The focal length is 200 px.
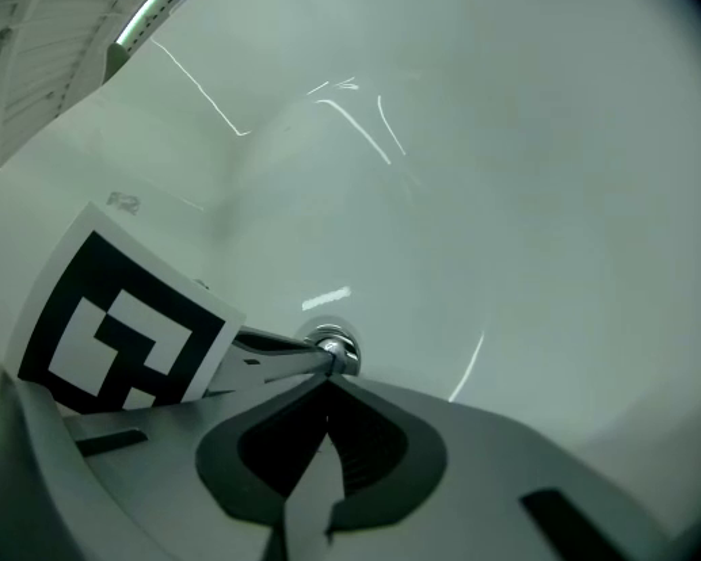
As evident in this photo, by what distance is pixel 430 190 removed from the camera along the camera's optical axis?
194mm

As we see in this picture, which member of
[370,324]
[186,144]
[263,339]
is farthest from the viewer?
[186,144]

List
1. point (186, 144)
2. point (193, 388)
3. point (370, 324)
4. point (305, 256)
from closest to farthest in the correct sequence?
point (193, 388)
point (370, 324)
point (305, 256)
point (186, 144)

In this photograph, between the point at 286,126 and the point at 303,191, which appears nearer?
the point at 303,191

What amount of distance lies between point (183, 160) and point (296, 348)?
0.51 meters

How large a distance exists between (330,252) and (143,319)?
0.19m

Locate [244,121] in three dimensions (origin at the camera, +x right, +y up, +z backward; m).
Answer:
(-0.311, 0.493, -0.479)

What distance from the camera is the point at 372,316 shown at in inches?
7.37

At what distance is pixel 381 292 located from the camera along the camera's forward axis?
190 millimetres

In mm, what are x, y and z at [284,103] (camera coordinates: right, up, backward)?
(-183, 530, -473)

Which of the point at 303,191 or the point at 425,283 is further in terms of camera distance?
the point at 303,191

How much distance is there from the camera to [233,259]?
0.30 metres

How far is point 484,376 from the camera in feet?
0.44

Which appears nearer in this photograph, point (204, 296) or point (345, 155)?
point (204, 296)

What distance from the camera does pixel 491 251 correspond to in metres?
0.15

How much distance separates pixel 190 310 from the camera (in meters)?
0.06

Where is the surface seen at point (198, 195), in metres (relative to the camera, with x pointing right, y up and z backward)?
(-0.321, 0.184, -0.349)

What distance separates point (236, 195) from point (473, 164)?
0.43m

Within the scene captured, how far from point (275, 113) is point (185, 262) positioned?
520mm

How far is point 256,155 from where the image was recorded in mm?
422

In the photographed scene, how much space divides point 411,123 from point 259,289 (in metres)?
0.30

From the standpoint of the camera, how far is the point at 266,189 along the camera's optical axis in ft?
1.12

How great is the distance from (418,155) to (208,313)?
252mm
